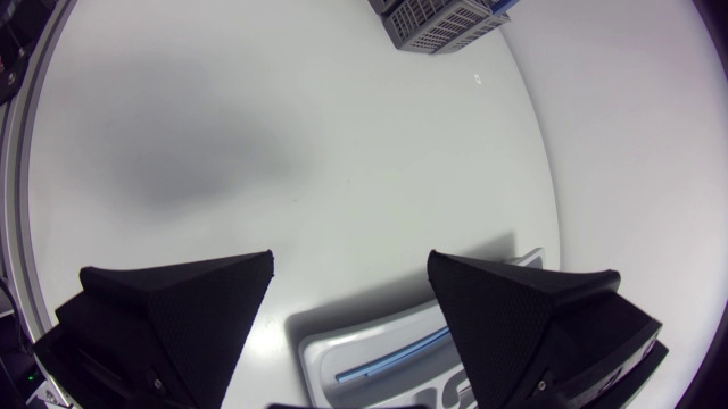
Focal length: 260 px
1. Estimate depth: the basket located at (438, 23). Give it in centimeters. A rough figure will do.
Looks like 24 cm.
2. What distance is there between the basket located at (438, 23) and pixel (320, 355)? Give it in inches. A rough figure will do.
Roughly 13 in in a straight line.
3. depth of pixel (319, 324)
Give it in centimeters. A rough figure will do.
Depth: 20 cm.
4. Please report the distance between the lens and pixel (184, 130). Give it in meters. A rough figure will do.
Depth: 0.17 m.
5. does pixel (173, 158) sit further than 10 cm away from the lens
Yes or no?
Yes
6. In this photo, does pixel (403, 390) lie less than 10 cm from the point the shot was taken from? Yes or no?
No
